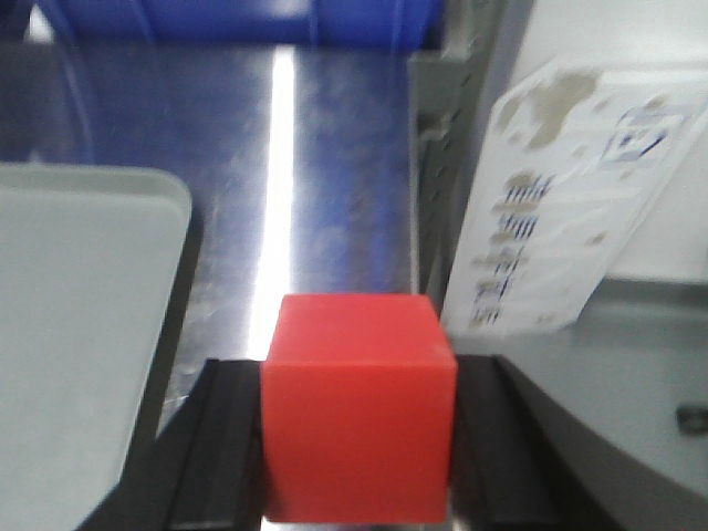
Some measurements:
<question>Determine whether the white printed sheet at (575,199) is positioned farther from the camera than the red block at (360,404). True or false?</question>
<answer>true</answer>
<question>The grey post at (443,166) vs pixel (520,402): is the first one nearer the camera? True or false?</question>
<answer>false</answer>
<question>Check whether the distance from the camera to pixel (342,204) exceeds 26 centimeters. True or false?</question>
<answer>true</answer>
